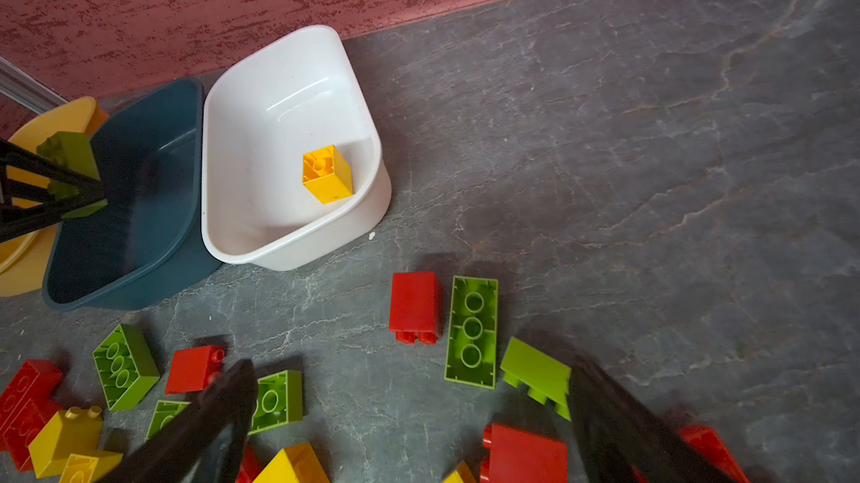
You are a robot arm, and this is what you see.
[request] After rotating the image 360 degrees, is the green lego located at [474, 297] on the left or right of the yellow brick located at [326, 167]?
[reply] right
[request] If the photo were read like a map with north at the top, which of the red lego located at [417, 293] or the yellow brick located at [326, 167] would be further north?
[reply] the yellow brick
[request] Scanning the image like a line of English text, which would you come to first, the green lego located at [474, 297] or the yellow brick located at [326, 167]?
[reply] the yellow brick
